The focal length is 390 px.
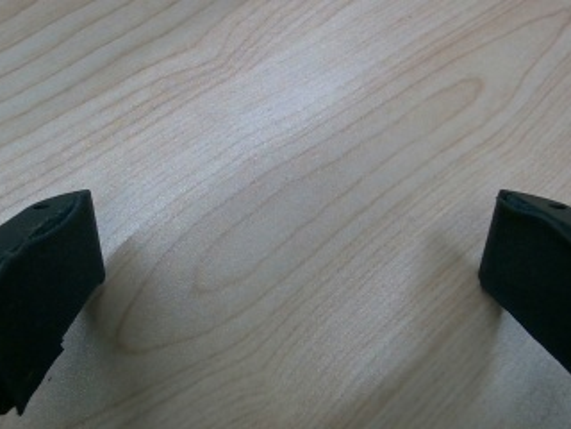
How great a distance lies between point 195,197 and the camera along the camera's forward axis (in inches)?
4.38

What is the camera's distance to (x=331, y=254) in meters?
0.11

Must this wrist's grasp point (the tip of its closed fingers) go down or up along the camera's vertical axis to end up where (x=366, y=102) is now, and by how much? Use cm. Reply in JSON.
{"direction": "up", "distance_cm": 3.8}

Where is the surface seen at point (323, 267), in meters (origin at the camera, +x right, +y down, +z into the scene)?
(0.010, 0.014, 0.106)

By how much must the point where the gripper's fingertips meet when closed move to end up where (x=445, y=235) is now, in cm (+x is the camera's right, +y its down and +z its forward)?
(4.1, 0.4, 0.0)

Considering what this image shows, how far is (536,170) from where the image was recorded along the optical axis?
0.400ft

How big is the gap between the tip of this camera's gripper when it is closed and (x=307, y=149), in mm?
24

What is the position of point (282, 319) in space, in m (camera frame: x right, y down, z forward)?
(-0.001, 0.027, 0.100)

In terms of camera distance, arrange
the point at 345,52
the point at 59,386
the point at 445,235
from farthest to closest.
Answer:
the point at 345,52 → the point at 445,235 → the point at 59,386

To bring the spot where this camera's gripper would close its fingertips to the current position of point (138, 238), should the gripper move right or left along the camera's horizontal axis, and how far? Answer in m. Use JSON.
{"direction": "left", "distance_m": 0.045}

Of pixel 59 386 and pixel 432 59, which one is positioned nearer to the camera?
pixel 59 386

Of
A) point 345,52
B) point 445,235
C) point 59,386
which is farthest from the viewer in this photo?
point 345,52

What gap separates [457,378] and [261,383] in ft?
0.16

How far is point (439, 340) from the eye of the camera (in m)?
0.10

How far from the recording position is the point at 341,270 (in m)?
0.11

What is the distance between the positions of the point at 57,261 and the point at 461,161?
0.11 metres

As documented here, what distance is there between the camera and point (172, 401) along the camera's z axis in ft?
0.30

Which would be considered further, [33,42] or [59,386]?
[33,42]

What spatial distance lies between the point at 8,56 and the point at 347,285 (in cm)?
13.5

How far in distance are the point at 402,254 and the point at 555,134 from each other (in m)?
0.07

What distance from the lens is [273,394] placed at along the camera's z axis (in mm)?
93

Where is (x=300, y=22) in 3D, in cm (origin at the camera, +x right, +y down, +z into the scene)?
(0.5, -6.9, 14.0)

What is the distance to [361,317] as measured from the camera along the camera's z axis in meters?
0.10

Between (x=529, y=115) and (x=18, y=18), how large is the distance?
0.588 feet

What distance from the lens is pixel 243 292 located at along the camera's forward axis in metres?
0.10

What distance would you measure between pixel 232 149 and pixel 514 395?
0.10m
